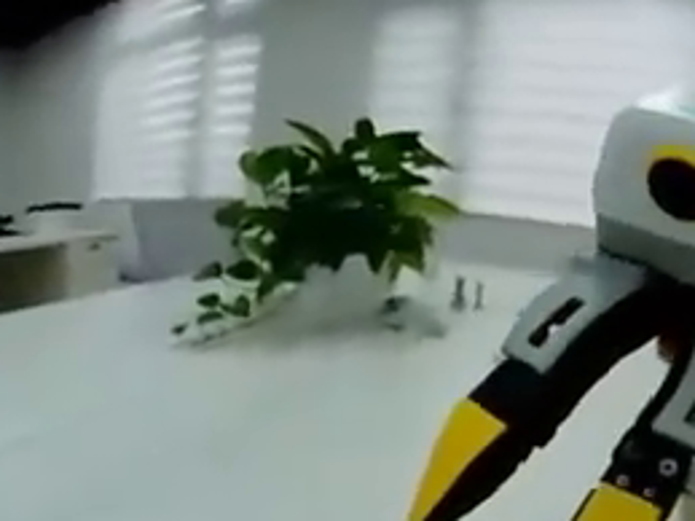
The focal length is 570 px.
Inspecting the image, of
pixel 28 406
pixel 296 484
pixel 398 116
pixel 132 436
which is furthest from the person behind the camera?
pixel 398 116

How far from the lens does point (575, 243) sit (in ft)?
7.616

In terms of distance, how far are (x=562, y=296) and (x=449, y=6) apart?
8.913 ft

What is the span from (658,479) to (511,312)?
3.552 feet

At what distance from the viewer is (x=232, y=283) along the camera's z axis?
978 millimetres

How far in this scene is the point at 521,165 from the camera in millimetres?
2431

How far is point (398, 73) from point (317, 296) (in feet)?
6.722

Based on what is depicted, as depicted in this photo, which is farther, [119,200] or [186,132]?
[119,200]

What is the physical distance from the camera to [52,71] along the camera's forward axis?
172.99 inches

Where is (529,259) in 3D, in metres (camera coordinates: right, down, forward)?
(0.799, -0.020, 2.426)

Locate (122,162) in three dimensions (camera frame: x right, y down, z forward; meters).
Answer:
(-1.616, -0.751, 3.838)

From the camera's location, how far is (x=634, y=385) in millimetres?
723

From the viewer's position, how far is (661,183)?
156 millimetres

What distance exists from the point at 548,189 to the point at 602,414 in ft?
6.339

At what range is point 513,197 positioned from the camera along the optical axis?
245.7 cm

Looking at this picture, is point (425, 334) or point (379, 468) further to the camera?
point (425, 334)

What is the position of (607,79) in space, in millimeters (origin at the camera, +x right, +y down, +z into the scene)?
(1085, -838, 2219)

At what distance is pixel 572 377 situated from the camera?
0.184m

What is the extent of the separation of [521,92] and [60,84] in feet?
12.546

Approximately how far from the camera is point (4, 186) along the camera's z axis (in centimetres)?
486.4

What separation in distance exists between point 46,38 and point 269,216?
4898 mm

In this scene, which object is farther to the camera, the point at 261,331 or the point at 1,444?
the point at 261,331

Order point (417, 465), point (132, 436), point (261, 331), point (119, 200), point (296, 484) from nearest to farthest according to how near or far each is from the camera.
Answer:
point (296, 484), point (417, 465), point (132, 436), point (261, 331), point (119, 200)
